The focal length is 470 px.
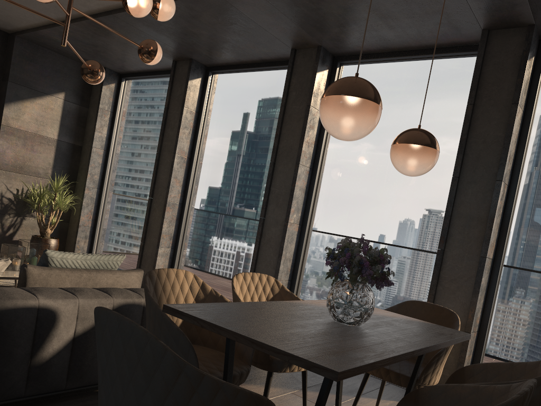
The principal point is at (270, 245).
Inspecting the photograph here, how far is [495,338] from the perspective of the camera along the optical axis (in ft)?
12.5

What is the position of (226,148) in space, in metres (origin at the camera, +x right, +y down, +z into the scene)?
(-0.54, -1.20, 5.77)

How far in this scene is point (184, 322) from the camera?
7.81ft

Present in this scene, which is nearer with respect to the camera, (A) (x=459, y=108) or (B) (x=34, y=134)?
(A) (x=459, y=108)

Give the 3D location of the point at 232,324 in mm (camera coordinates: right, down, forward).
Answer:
(-134, 278, 1655)

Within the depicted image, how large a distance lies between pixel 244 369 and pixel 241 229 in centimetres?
345

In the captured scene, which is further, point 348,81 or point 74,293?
point 74,293

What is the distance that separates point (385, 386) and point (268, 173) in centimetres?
244

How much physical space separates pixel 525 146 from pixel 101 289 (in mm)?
3375

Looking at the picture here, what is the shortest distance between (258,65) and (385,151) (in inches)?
79.3

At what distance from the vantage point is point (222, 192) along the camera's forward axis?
18.9 ft

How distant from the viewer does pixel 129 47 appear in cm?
587

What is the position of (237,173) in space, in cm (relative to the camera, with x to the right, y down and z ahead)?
(-40, -88, 563)

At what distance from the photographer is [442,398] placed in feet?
5.57

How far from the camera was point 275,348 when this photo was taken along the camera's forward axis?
4.74 feet

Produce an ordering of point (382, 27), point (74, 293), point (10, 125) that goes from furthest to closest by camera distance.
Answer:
point (10, 125), point (382, 27), point (74, 293)

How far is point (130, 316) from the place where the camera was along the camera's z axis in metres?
2.69

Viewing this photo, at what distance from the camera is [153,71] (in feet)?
22.0

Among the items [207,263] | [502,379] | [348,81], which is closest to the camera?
[348,81]

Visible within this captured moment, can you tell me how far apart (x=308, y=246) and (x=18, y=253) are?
9.07 feet

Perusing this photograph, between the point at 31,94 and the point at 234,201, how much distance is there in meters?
3.44

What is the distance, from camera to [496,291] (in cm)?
382

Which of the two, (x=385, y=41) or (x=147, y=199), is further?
(x=147, y=199)
